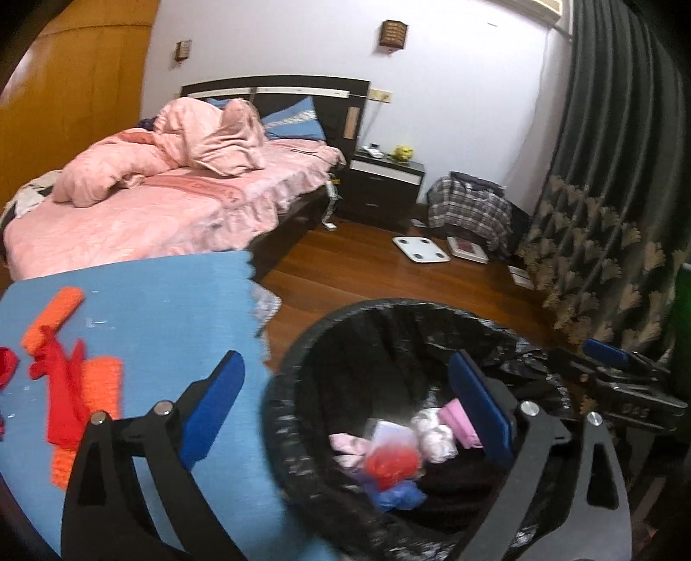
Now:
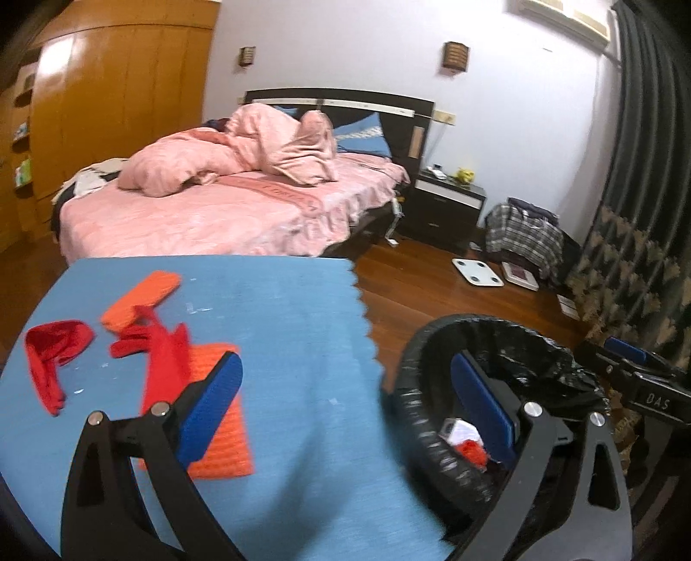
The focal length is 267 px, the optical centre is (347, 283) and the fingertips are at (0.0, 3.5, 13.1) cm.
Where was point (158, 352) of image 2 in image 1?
[54, 372]
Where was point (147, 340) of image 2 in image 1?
[48, 361]
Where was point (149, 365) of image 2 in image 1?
[49, 386]
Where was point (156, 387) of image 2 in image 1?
[53, 408]
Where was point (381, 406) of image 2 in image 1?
[261, 418]
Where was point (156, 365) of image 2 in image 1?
[53, 385]
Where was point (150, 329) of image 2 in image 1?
[50, 349]
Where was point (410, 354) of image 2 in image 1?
[292, 356]
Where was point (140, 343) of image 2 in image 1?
[46, 364]
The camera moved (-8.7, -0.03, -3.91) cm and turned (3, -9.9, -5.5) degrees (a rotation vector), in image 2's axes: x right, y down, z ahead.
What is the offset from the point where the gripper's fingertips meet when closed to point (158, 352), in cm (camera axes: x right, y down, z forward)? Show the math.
Same point in image 1: (54, 372)
Lens distortion: too large to triangulate
Depth ≈ 20.6 cm
Right of the camera ≈ -18.5 cm
Down from the camera ≈ 6.7 cm
Offset = (right, down, depth) - fingertips = (-18.5, 6.7, 20.6) - (0.0, 3.5, 13.1) = (-18.5, 3.2, 7.5) cm
Between the fingers? no
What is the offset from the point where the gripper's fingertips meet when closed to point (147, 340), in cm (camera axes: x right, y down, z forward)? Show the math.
Same point in image 1: (48, 361)
Lens distortion: too large to triangulate
Depth ≈ 23.2 cm
Right of the camera ≈ -22.6 cm
Down from the camera ≈ 6.4 cm
Offset = (right, down, depth) - fingertips = (-22.6, 6.4, 23.2) - (0.0, 3.5, 13.1) = (-22.6, 2.9, 10.1) cm
Between the fingers? no
